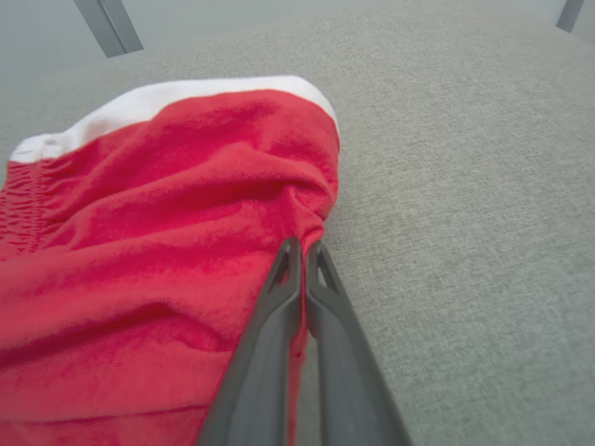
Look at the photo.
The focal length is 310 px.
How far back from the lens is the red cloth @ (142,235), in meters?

Around 0.101 m

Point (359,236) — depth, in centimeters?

Around 14.1 cm

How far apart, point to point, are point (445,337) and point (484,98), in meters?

Around 0.159 m

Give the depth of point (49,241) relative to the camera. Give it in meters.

Around 0.112 m

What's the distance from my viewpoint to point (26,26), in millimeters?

Around 507 mm

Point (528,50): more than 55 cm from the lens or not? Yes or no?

No

